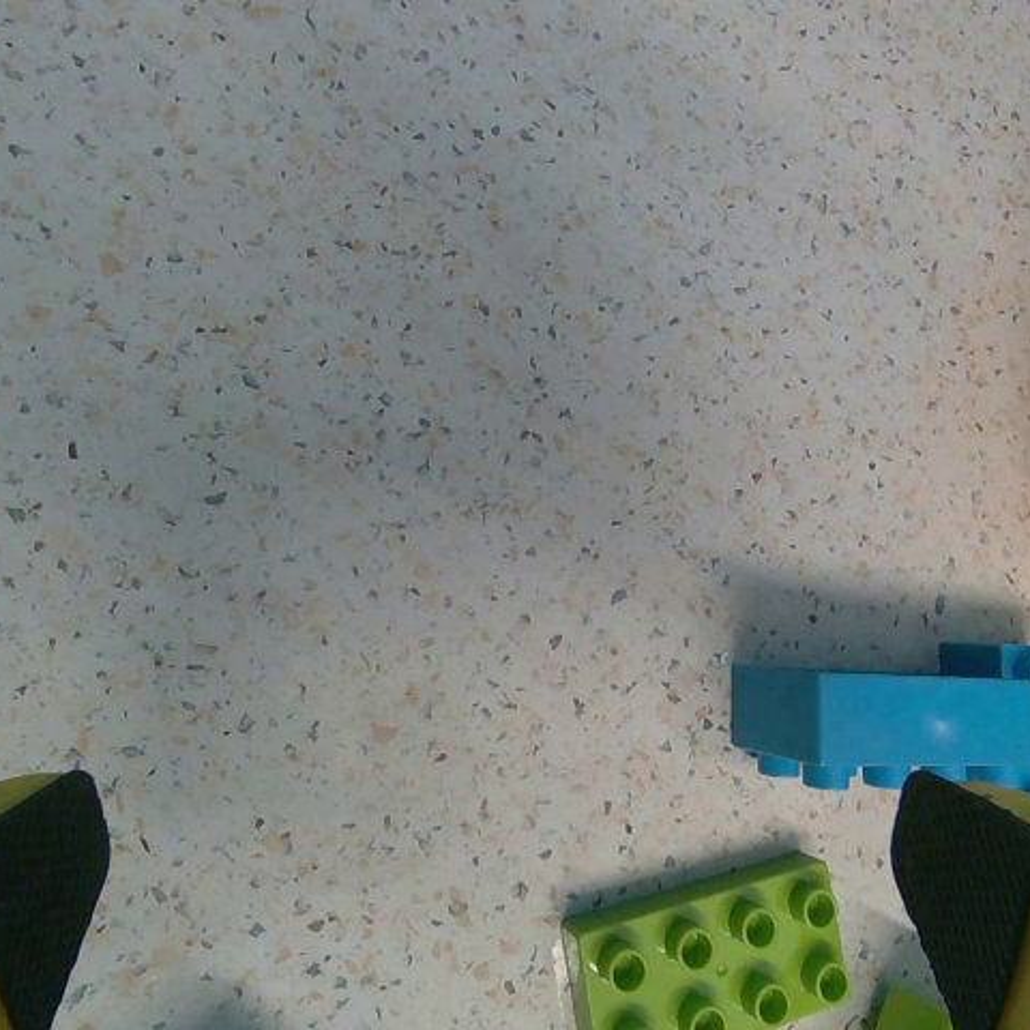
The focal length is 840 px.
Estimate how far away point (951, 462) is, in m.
0.230
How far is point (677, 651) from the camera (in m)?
0.197
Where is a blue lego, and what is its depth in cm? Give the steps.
Location: (898, 719)
Edge pixels: (887, 785), (893, 674)
Size in the image = √((893 − 887)² + (785 − 674)²) = 111 px
Real size ≈ 2.5 cm
Distance from the camera = focal length × real size / size in the image = 840 × 2.5 / 111 = 18.9 cm
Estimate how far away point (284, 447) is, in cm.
17.5
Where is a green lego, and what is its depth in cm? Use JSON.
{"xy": [715, 955], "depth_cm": 17.4}
